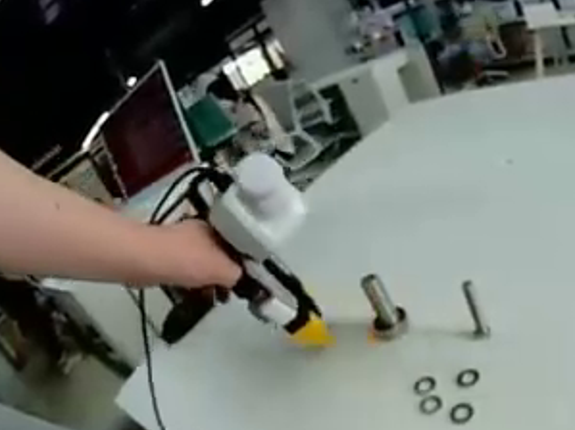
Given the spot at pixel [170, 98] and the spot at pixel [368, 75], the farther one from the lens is the spot at pixel [368, 75].
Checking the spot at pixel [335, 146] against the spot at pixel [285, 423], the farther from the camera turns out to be the spot at pixel [335, 146].
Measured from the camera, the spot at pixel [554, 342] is twenty-six centimetres away.
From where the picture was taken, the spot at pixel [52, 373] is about three hundred thirty-nine centimetres away.
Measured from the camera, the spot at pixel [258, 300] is thirty-six centimetres away.
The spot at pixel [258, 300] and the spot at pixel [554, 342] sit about twenty-six centimetres from each other.
